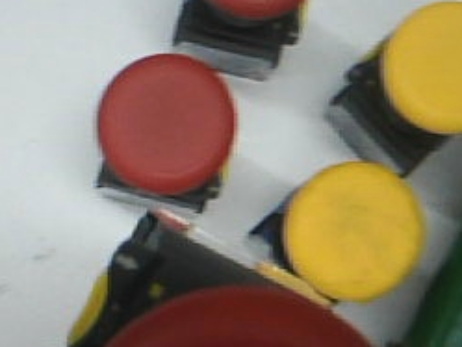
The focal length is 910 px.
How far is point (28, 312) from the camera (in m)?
0.307
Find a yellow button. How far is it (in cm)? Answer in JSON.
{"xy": [449, 60], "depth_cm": 25.3}
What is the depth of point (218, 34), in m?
0.289
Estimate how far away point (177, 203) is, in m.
0.289
